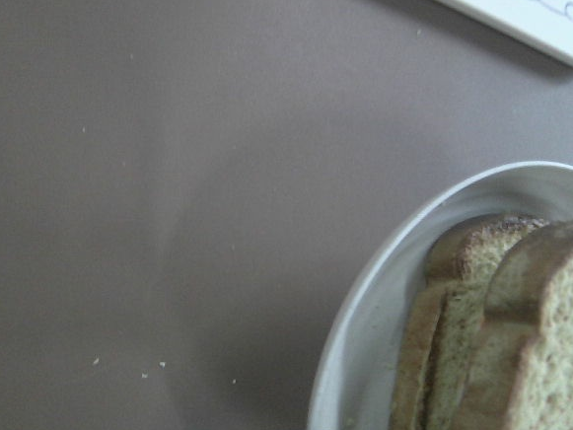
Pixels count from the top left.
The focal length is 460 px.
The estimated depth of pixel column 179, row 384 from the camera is 20.6 centimeters.
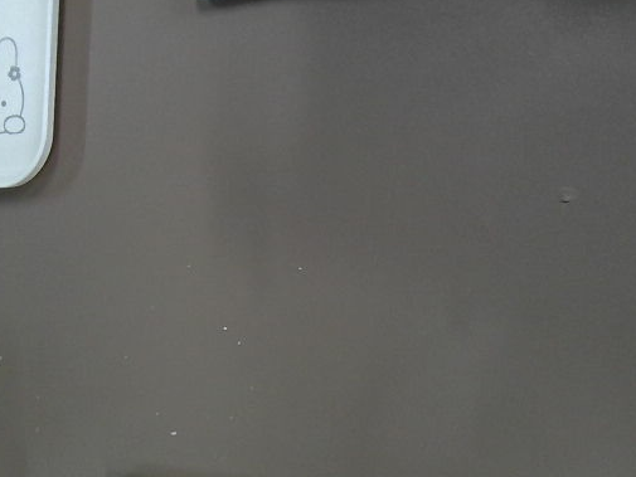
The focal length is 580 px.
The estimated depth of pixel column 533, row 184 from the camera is 26.9 centimeters.
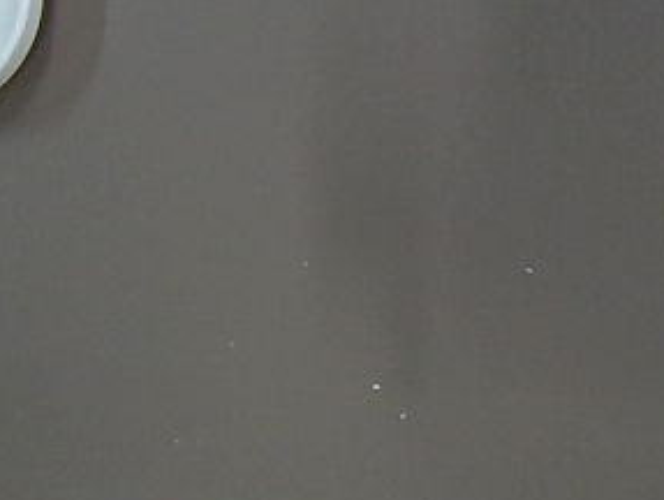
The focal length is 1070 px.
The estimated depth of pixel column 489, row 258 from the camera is 28.5 centimeters.
